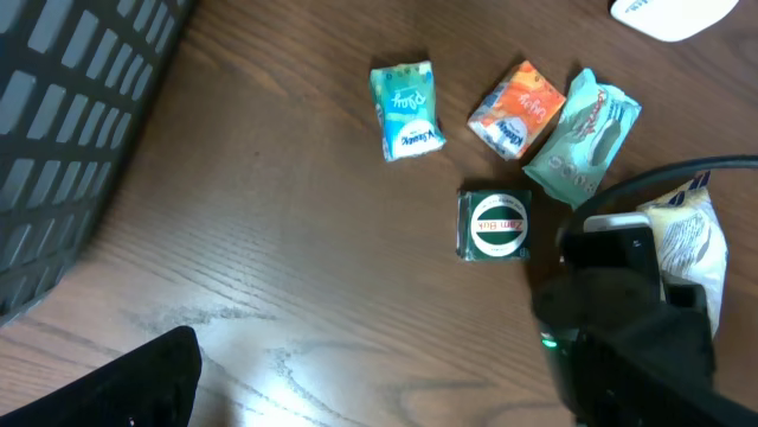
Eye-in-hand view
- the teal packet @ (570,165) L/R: right
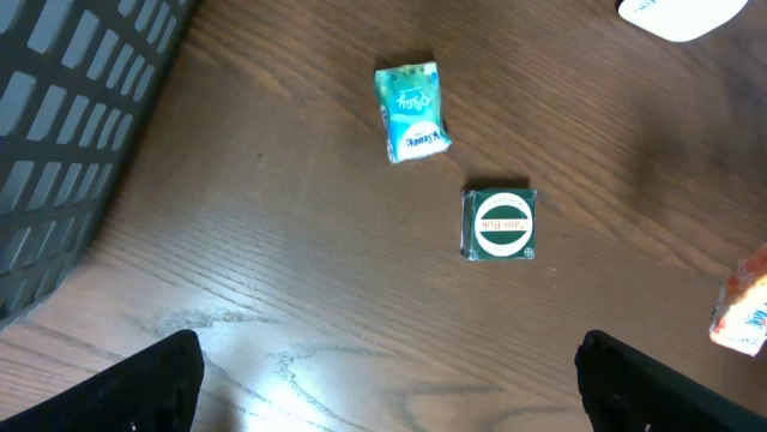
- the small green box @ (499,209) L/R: right
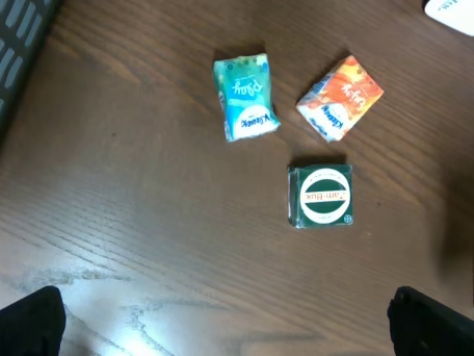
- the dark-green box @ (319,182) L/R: right
